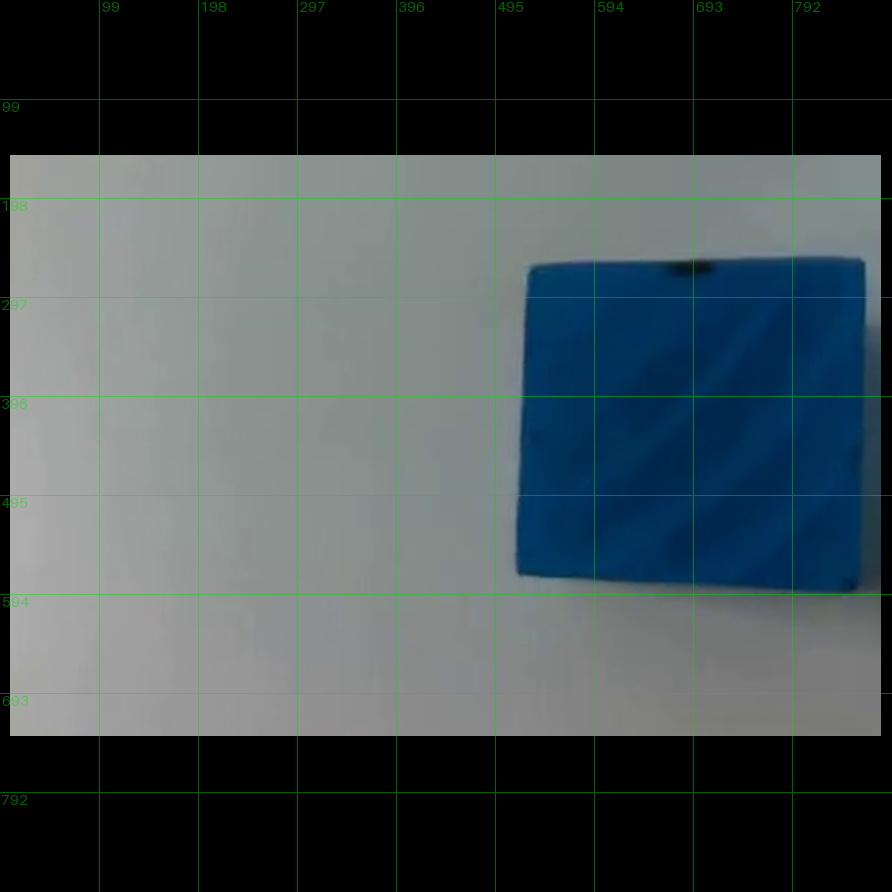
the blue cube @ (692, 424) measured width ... 48 millimetres
